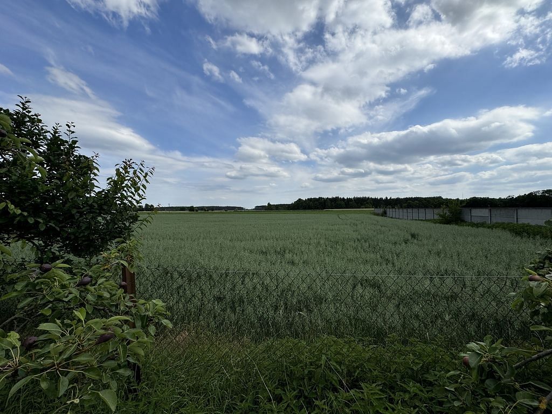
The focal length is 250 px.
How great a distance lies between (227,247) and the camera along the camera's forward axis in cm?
945

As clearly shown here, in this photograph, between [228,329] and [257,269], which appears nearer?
[228,329]

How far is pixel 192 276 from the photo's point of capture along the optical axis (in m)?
4.98

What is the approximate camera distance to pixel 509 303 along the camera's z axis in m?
3.49

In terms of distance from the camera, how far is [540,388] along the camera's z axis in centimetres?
201

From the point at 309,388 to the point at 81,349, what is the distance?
73.6 inches

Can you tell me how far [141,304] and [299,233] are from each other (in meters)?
13.2

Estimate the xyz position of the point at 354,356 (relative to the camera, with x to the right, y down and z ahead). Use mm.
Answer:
(752, 1435, 2395)

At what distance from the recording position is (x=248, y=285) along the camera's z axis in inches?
173

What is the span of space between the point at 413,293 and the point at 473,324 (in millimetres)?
798

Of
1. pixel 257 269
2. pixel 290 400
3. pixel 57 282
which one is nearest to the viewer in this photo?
pixel 57 282

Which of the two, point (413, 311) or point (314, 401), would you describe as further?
point (413, 311)

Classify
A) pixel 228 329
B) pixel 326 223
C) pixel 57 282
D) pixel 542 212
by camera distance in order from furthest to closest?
pixel 326 223 > pixel 542 212 > pixel 228 329 > pixel 57 282

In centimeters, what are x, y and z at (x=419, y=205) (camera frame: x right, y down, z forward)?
(4315, -57, 7500)

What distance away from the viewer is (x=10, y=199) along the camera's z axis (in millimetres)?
2410

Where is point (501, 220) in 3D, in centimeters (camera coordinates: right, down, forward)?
(1724, 101, 1912)

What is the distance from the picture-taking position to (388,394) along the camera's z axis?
2.17 m

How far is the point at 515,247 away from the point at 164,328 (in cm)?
1021

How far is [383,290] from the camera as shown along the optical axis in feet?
14.0

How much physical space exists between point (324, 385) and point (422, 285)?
3018 mm

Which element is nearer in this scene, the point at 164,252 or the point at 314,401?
the point at 314,401

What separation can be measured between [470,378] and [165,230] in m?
20.2

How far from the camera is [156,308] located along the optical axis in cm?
144
